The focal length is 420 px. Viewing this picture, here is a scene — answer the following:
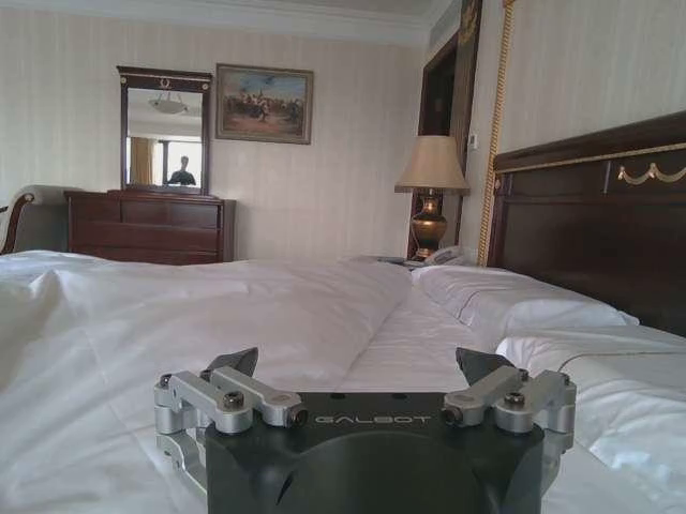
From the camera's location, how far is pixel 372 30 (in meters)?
3.550

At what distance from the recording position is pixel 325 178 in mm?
3700

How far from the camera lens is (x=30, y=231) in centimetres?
296.5

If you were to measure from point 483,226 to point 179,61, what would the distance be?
111.95 inches

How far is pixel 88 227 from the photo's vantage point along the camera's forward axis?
3.122m

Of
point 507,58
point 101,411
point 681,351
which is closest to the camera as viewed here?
point 101,411

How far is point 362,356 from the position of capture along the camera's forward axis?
0.980m

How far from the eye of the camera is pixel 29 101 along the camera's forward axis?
341.5 cm

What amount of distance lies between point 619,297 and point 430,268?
27.63 inches

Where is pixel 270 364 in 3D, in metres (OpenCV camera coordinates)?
(-0.095, 0.148, 0.592)

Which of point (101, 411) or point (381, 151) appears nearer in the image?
point (101, 411)

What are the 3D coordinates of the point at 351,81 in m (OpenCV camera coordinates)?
(0.114, -1.534, 3.599)

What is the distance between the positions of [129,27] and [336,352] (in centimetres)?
377.4

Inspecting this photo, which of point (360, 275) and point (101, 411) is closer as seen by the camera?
point (101, 411)

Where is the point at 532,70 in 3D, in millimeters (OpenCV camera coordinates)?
(861, -841, 1841)

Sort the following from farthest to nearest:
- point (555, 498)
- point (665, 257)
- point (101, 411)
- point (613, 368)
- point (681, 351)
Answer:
1. point (665, 257)
2. point (681, 351)
3. point (613, 368)
4. point (555, 498)
5. point (101, 411)

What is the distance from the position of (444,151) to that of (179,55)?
2.465 metres

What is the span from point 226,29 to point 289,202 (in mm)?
1520

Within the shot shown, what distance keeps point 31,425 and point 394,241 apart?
3.517 metres

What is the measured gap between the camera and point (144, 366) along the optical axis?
0.503 m

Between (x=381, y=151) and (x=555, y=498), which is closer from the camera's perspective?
(x=555, y=498)

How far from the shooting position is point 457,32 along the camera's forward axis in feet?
9.349

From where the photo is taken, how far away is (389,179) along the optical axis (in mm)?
3744
